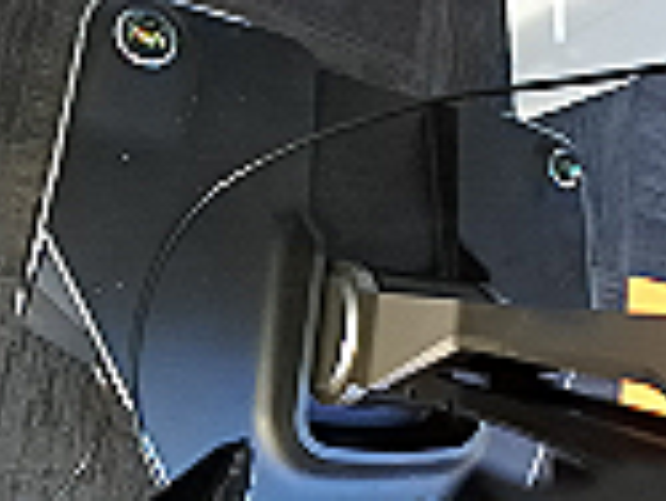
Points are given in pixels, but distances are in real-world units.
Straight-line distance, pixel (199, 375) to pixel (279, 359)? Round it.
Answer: About 0.07 metres
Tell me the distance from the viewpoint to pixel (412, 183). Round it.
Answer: About 0.60 metres
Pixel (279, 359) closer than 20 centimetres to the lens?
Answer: No
